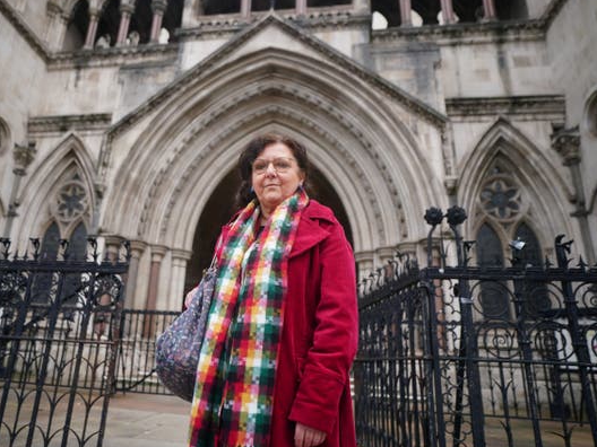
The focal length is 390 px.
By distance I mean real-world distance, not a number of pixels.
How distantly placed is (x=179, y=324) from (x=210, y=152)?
33.4 ft

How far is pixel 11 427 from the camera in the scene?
4.55 m

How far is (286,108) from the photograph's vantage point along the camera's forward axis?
11.8 metres

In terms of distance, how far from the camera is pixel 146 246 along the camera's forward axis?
10.5 meters

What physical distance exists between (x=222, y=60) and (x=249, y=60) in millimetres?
777

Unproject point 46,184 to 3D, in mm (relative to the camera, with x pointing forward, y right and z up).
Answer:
(11688, -7646, 1183)

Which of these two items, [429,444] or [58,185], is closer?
[429,444]

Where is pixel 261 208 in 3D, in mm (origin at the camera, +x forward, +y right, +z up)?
(2217, -209, 85)

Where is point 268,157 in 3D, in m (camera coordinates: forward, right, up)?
(2.14, -0.17, 0.36)

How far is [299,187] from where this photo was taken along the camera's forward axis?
2190 millimetres

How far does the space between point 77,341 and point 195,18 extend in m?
12.4

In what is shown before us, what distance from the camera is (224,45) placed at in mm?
11232

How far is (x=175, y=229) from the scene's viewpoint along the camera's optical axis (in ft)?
36.1

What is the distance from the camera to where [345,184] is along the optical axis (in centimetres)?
1103

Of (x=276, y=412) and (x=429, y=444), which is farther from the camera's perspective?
(x=429, y=444)

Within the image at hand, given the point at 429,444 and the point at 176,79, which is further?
the point at 176,79

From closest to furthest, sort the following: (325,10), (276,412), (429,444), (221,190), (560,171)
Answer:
(276,412)
(429,444)
(560,171)
(325,10)
(221,190)

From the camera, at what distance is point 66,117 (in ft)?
39.1

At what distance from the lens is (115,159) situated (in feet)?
34.9

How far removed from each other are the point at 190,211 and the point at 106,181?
7.68ft

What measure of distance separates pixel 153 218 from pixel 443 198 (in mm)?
7585

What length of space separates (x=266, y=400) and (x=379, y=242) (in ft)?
29.5

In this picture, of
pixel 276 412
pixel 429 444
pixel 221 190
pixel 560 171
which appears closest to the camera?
pixel 276 412
